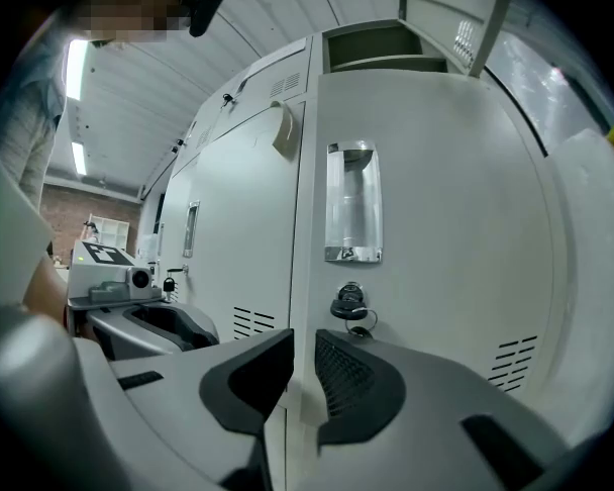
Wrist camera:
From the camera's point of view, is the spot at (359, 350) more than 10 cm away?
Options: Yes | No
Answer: No
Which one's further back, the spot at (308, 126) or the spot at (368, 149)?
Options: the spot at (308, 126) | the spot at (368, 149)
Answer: the spot at (308, 126)
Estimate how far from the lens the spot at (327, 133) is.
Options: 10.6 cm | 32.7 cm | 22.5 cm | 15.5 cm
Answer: 15.5 cm
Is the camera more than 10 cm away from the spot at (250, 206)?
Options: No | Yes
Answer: Yes
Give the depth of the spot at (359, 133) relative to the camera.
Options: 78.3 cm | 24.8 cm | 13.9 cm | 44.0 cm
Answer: 13.9 cm
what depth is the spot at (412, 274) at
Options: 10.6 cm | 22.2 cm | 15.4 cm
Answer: 10.6 cm
